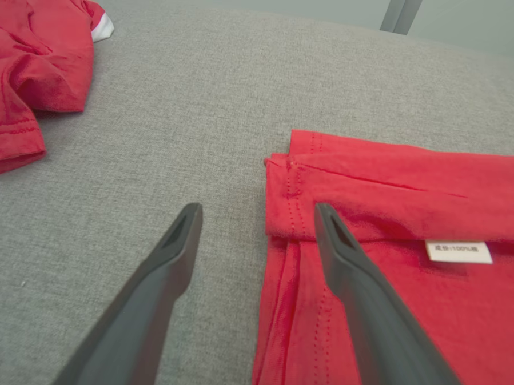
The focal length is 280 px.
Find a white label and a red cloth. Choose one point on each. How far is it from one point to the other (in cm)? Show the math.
White label: at (458, 251), depth: about 12.4 cm
Red cloth: at (455, 194), depth: about 13.4 cm
Gap across the image: about 2.6 cm
Depth gap = 13.4 - 12.4 = 1.0 cm
Total distance = sqrt(gap across the image^2 + depth gap^2) = sqrt(2.6^2 + 1.0^2) = 2.8 cm
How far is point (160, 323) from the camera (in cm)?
7.0
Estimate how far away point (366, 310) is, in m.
0.066
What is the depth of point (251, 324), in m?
0.122
